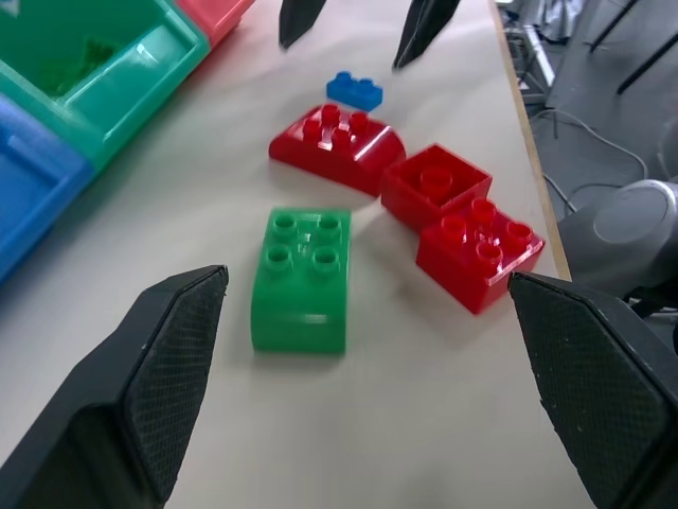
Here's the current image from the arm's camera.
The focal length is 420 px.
Q1. To get rid of the blue bin at (43, 174) with a single half-width crop, which side should I cut away, left or right?
A1. Left.

Q2. With image rows numbered from the top starting at zero, is the row number of the green block at (300, 296) larger than that of the red block at (344, 147)?
A2. Yes.

